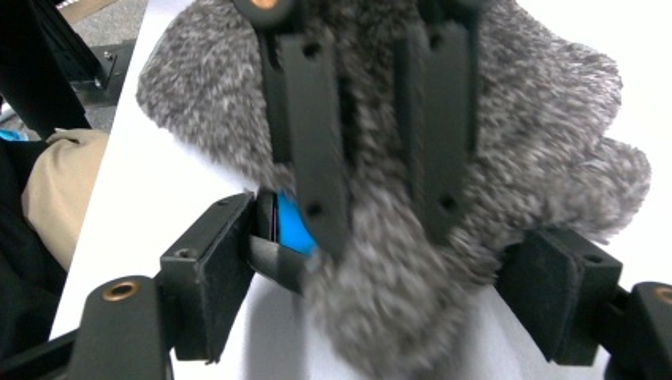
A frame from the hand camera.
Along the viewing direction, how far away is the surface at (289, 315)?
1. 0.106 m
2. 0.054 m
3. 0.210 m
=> 1
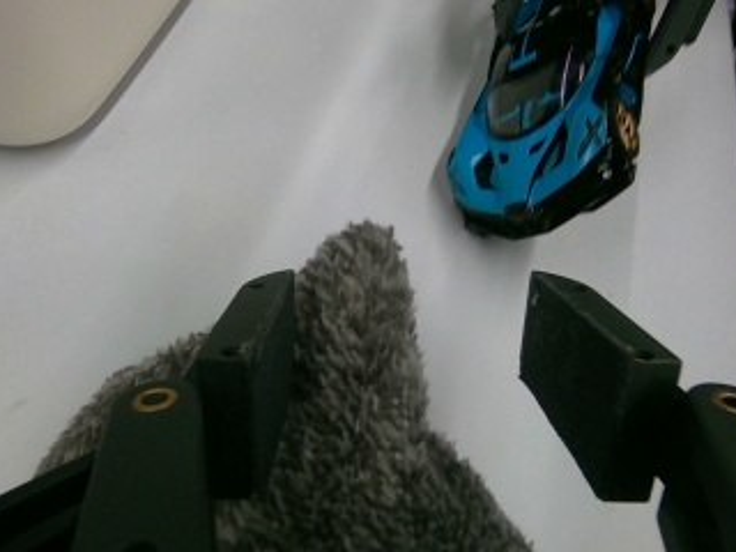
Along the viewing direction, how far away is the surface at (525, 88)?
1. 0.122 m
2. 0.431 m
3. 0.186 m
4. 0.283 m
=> 3
